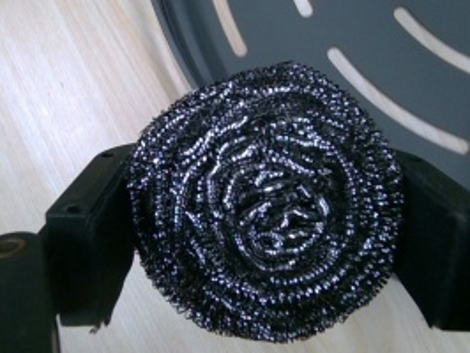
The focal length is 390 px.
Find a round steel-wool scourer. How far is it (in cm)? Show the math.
Position in the image: (265, 177)
Opposite edges: (140, 255), (394, 160)
Span in pixels = √((394 − 140)² + (255 − 160)²) = 271 px
Actual span ≈ 5.6 cm
Depth = focal length × actual span ÷ span in pixels = 390 × 5.6 ÷ 271 = 8.1 cm
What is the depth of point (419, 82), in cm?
19.8
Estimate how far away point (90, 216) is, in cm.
6.7
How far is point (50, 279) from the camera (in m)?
0.06
